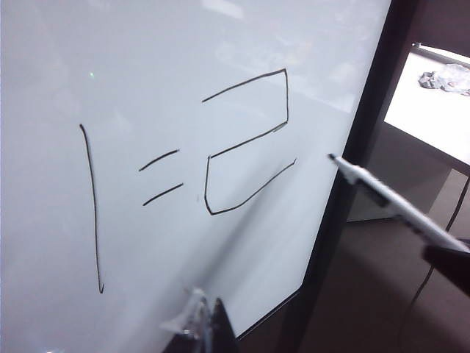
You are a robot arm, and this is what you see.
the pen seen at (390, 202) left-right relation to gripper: right
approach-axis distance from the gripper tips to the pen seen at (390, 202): 5.8 in
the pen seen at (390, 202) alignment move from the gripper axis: right: 4.7 in, then down: 2.3 in
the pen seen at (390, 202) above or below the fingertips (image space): above
